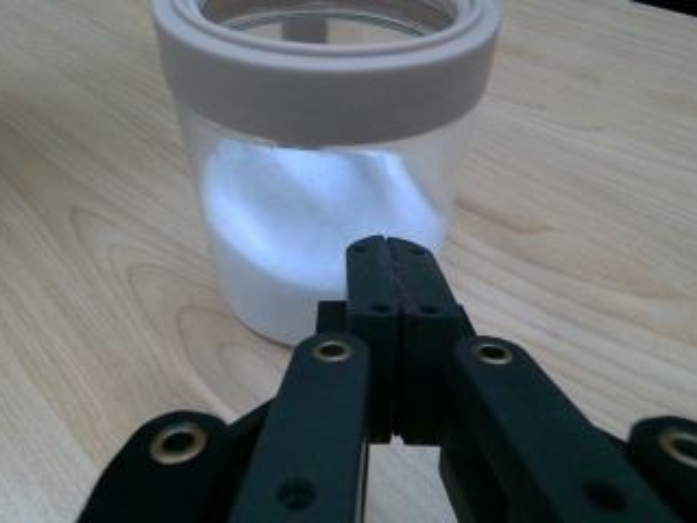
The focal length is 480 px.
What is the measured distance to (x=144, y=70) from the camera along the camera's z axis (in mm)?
282

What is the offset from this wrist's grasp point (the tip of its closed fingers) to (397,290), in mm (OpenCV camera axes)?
(1, -1, -23)

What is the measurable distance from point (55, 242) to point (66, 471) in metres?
0.093

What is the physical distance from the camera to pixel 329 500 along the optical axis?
4.8cm

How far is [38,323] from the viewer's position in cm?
15.3

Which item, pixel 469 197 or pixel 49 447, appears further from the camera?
pixel 469 197

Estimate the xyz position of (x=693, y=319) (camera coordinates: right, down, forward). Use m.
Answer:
(0.121, 0.020, 0.166)

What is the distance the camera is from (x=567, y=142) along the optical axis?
24.3cm

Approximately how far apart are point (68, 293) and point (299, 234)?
9.7 cm

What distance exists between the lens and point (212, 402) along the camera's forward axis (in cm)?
13.7

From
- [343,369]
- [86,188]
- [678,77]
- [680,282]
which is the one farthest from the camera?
[678,77]

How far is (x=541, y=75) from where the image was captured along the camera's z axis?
0.297m

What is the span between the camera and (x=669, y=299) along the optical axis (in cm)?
17.1

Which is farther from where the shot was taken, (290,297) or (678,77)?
(678,77)

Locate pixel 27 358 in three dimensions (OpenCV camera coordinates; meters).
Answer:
(-0.099, 0.030, 0.144)

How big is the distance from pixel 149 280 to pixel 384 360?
0.383 ft

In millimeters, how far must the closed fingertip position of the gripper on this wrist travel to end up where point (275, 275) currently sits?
32

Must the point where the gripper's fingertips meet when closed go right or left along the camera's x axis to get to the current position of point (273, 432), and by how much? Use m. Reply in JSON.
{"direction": "left", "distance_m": 0.017}

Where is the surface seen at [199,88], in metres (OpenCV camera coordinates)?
(-0.030, -0.035, 0.095)

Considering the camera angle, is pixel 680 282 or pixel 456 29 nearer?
pixel 456 29

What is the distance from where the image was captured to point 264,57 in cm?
8.5

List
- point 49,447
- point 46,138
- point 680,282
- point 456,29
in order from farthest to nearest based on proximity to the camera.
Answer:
point 46,138, point 680,282, point 49,447, point 456,29

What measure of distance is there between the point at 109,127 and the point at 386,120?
0.198 meters

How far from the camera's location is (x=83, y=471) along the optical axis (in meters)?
0.122

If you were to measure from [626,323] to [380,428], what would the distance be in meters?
0.121

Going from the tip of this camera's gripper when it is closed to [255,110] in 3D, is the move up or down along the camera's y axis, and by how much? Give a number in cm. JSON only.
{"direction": "up", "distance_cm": 3.6}

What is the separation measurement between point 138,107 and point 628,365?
0.830 ft
